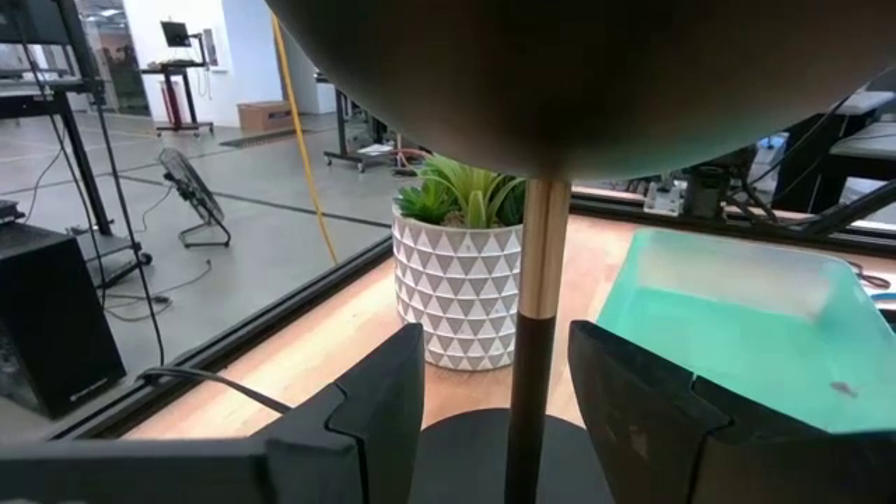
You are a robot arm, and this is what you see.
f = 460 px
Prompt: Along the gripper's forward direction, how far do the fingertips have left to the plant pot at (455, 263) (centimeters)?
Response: 22.8 cm

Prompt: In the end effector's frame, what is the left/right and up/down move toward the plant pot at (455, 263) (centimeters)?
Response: left by 0.8 cm, then down by 6.9 cm

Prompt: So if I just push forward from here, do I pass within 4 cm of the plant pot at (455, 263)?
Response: no

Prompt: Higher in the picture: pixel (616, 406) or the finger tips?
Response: the finger tips

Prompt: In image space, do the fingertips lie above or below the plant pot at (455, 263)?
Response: below

